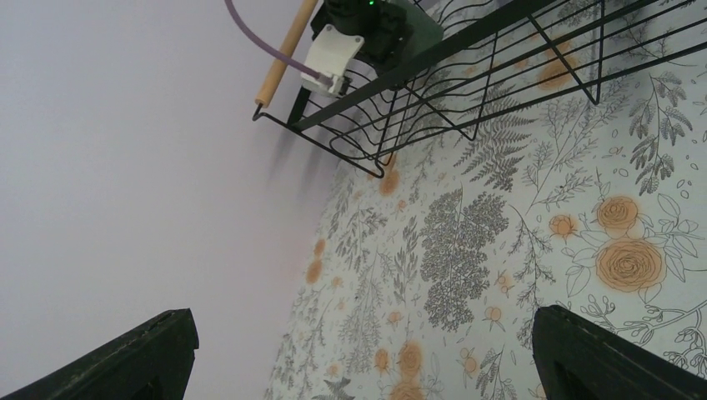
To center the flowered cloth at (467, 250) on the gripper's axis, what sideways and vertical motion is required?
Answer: Right by 10.7cm, down by 12.6cm
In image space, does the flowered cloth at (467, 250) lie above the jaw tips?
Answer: Yep
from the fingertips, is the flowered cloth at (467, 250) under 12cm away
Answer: Nope
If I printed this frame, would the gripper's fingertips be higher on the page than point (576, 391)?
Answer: Yep
